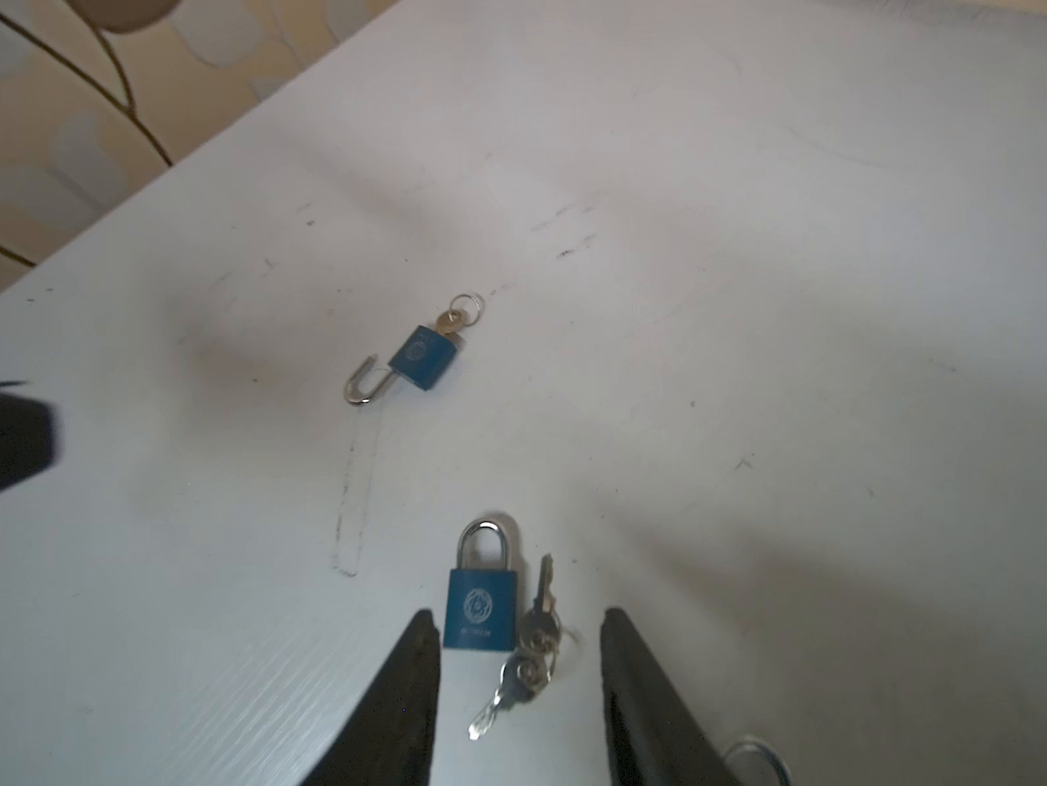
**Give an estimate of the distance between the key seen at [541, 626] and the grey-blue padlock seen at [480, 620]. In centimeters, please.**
roughly 2.2 centimeters

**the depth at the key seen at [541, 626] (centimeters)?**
roughly 15.7 centimeters

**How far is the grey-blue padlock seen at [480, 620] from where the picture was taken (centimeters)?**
roughly 15.4 centimeters

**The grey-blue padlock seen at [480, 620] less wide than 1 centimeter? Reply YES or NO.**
NO

